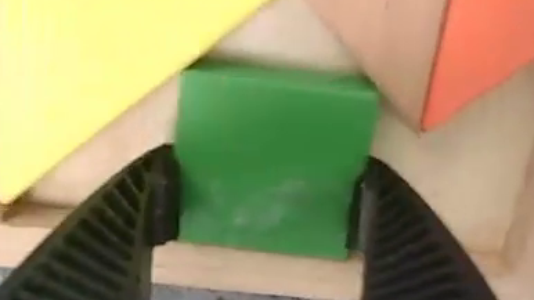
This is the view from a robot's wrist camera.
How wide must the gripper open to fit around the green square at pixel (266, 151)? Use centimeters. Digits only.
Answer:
3.9
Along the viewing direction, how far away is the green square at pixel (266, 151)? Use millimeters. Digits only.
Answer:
130
